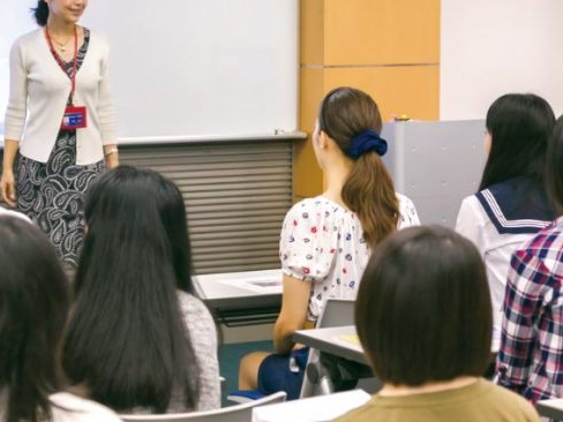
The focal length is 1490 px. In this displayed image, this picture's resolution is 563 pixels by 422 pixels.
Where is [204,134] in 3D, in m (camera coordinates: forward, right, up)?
(7.26, -0.37, 0.37)

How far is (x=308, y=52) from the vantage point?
7425 mm

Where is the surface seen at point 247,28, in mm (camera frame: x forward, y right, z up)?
(7312, -166, 899)

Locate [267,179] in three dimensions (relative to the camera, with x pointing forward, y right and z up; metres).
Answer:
(7.51, -0.07, 0.16)

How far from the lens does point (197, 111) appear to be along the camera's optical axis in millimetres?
7222

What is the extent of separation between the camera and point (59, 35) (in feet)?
21.0

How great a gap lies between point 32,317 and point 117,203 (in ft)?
3.53

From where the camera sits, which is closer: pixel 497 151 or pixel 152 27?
pixel 497 151

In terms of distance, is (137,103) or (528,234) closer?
(528,234)

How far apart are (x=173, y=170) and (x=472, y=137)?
1.45 metres

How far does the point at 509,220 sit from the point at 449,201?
294cm

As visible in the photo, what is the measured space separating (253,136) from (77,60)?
1.22m

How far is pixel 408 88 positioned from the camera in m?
7.62

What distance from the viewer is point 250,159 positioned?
744cm

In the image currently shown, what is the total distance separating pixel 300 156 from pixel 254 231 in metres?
0.44

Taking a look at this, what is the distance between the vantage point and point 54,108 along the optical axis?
6.41 meters

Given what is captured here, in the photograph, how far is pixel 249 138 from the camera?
7.37 metres

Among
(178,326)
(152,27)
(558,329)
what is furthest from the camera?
(152,27)

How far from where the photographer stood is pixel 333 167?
4.47m

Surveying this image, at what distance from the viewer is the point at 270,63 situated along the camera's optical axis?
7.41 m

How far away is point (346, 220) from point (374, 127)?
11.8 inches

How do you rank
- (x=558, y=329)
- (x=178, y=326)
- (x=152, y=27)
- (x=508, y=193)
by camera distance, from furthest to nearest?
(x=152, y=27)
(x=508, y=193)
(x=558, y=329)
(x=178, y=326)
